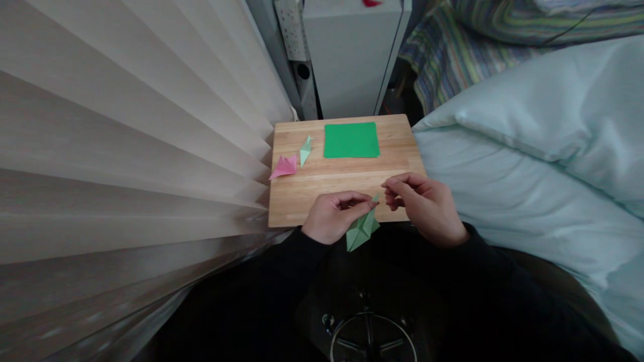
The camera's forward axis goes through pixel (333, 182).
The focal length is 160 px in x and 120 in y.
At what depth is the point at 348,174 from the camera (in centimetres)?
41.5

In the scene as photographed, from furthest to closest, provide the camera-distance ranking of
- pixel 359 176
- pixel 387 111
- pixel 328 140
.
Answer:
pixel 387 111 → pixel 328 140 → pixel 359 176

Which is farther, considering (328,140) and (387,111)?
(387,111)

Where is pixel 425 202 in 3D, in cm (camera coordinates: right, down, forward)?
(10.8, 3.1, 18.8)

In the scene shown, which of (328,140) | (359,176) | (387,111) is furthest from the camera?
(387,111)

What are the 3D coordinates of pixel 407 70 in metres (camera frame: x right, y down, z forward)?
(0.444, -0.905, 0.964)

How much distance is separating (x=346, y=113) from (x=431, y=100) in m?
0.34

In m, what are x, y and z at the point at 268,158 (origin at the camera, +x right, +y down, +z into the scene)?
(-0.195, -0.095, 0.473)

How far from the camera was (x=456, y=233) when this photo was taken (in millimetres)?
175

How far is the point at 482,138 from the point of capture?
0.35 metres

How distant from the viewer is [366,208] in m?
0.21

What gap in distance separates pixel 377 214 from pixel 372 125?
0.34 metres

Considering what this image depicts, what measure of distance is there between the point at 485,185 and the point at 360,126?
354 mm

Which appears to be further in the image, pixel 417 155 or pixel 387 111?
pixel 387 111

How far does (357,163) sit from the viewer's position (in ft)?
1.40

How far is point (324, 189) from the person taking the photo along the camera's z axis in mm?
403

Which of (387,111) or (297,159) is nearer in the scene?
(297,159)

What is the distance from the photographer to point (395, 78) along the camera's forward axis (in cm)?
104.7

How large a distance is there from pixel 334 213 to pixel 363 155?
0.29 meters

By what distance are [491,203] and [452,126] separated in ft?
0.84

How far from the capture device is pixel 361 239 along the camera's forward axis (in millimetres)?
246

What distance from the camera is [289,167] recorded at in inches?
16.21

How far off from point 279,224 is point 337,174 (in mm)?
214
